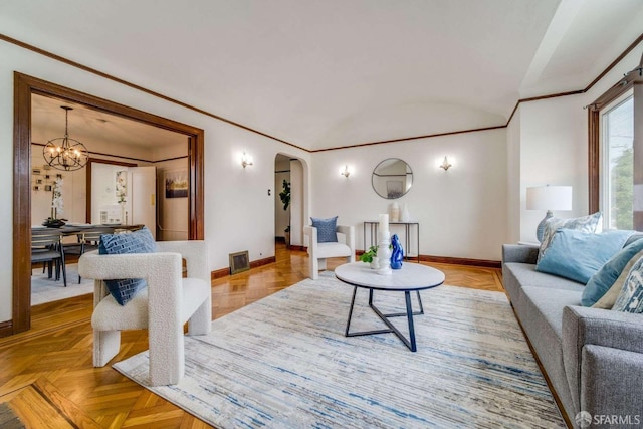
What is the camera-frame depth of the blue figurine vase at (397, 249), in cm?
238.3
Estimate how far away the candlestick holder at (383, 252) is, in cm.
225.4
